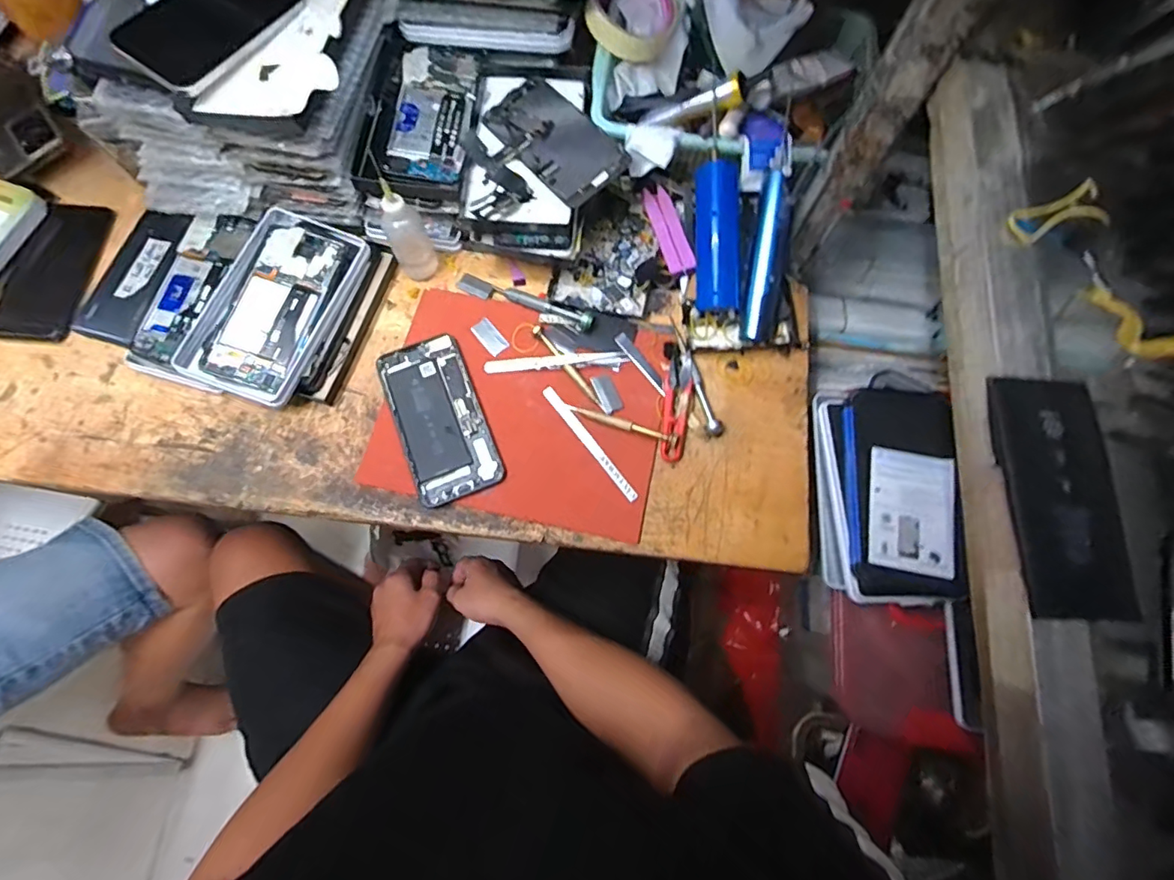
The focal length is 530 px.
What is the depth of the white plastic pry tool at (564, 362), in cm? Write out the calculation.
Opposite edges: (483, 366), (627, 358)
True size across the view ≈ 13.7 cm
Apparent size = √((627 - 483)² + (366 - 358)²) = 144 px
Distance = focal length × true size / apparent size = 530 × 13.7 / 144 = 50.4 cm
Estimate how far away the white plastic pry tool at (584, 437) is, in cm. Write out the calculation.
Opposite edges: (546, 387), (637, 500)
True size across the view ≈ 13.1 cm
Apparent size = √((637 - 546)² + (500 - 387)²) = 145 px
Distance = focal length × true size / apparent size = 530 × 13.1 / 145 = 47.9 cm
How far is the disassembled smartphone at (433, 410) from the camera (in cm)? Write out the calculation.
Opposite edges: (409, 345), (466, 497)
True size across the view ≈ 14.9 cm
Apparent size = √((466 - 409)² + (497 - 345)²) = 162 px
Distance = focal length × true size / apparent size = 530 × 14.9 / 162 = 48.7 cm
